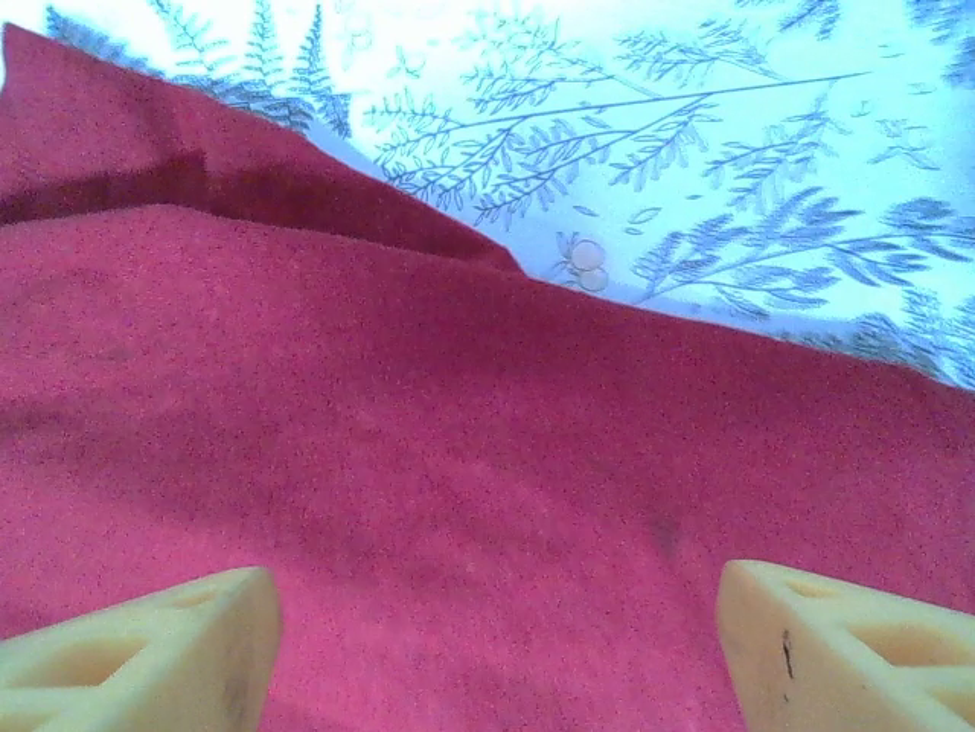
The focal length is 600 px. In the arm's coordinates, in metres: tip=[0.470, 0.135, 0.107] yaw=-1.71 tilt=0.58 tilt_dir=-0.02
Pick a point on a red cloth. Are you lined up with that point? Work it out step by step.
Red cloth: pixel (495, 479)
Going straight down, the gripper lands at: (514, 536)
Error right in the image ≈ -0.005 m
Error up in the image ≈ 0.014 m
Image right, in the arm's axes = (cos(yaw), sin(yaw)) = (cos(-1.71), sin(-1.71)) = (-0.139, -0.990)
Image up, in the arm's axes = (-sin(yaw), cos(yaw)) = (0.990, -0.139)
Move = error right * image right + error up * image up = -0.005 * (-0.139, -0.990) + 0.014 * (0.990, -0.139) = (0.015, 0.003) m
Goal = tip + move = (0.470, 0.135) + (0.015, 0.003) = (0.485, 0.138) m
Length of the move = sqrt(0.015^2 + 0.003^2) = 0.015 m
Lined up (within 0.02 m)? 0.015 < 0.02, so yes
